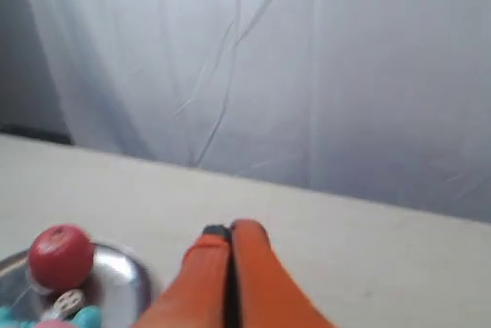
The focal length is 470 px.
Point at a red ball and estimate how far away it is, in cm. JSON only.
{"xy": [60, 258], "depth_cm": 57.2}
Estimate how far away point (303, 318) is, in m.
0.076
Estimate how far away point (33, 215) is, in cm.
75.4
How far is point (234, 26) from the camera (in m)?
0.813
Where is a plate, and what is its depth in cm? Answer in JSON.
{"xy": [117, 287], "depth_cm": 60.3}
